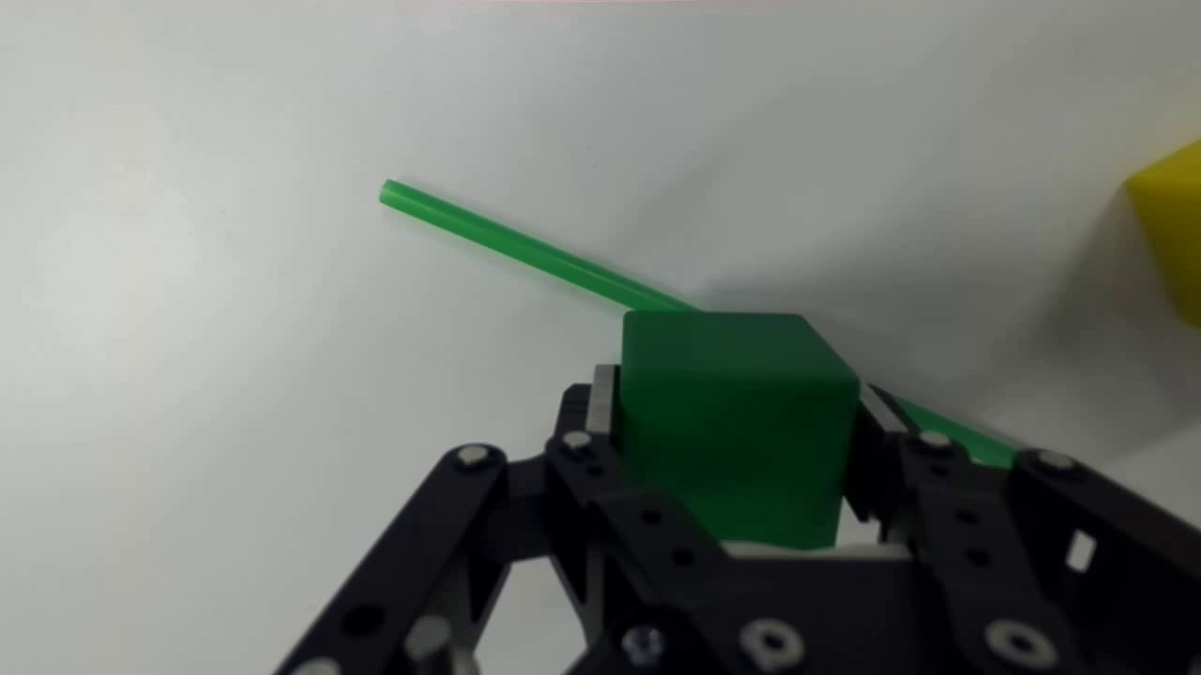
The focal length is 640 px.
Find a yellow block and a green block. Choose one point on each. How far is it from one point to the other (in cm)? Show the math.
Yellow block: at (1165, 186), depth ≈ 15.8 cm
Green block: at (739, 387), depth ≈ 14.4 cm
Offset across the image ≈ 11.9 cm
Depth offset = 15.8 - 14.4 = 1.4 cm
Distance = √(offset across the image² + depth offset²) = √(11.9² + 1.4²) = 12.0 cm
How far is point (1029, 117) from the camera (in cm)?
17.0
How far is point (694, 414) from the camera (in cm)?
14.7
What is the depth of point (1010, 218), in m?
0.179
